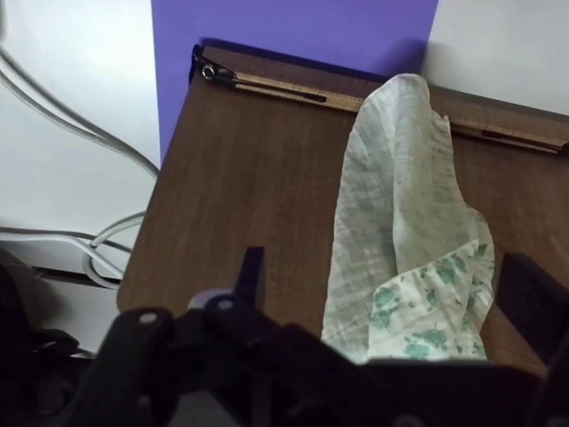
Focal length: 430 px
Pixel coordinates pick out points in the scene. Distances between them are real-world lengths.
need distance point (336, 367) to point (565, 130)
Round it.
=> Somewhere around 45 centimetres.
What's the depth of point (40, 276) in this frame? Round it.
=> The depth is 59 centimetres.
How distant is point (264, 98) from point (40, 276)? Round it.
=> Roughly 40 centimetres in a straight line.
Depth reading at point (153, 67)? Round it.
=> That's 43 centimetres.
Checking: how far is point (336, 367) from my camera right now? Round it.
=> The camera is 8 centimetres from point (336, 367).
Can you measure point (399, 22) to point (153, 67)? Round it.
=> About 24 centimetres apart.
